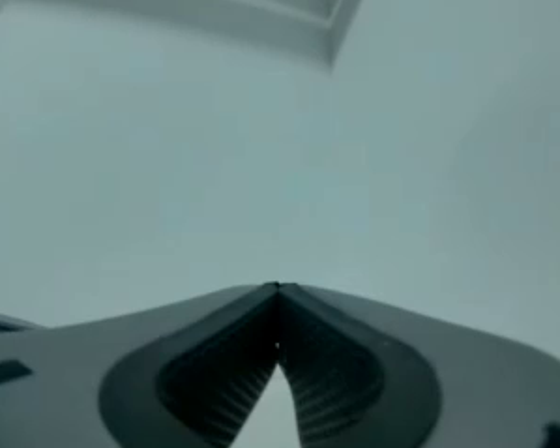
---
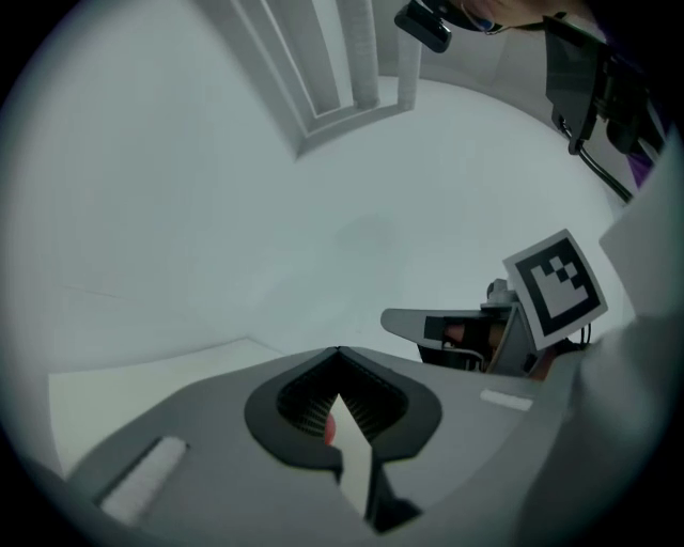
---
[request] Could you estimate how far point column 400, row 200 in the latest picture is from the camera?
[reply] 21.2 in
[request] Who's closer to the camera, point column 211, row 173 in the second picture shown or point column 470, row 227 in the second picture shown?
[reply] point column 211, row 173 in the second picture shown
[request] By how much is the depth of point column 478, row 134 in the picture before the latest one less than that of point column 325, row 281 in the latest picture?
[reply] 7.4 in
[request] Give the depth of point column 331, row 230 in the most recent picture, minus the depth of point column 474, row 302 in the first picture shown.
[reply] 7.4 in
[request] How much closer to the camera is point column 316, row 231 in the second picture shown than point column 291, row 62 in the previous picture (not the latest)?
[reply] 4.5 in
